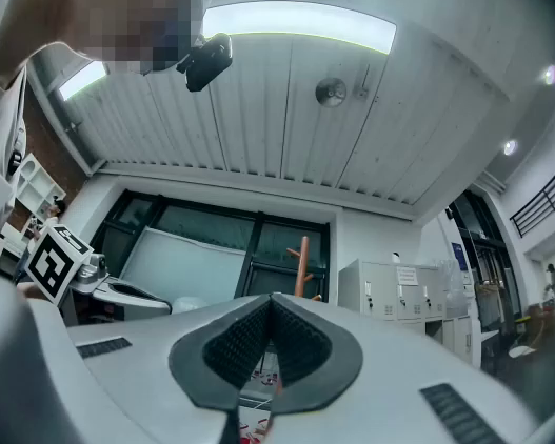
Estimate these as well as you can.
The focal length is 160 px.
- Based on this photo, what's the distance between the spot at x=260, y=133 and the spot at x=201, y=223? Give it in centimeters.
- 149.1 centimeters
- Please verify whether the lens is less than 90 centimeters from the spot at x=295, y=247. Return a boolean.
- False
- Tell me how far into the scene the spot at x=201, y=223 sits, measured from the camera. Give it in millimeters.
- 2176 millimeters
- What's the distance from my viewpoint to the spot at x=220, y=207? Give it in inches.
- 89.0 inches
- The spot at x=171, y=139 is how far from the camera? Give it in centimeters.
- 166.5 centimeters
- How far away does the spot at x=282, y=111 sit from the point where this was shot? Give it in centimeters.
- 129.3 centimeters
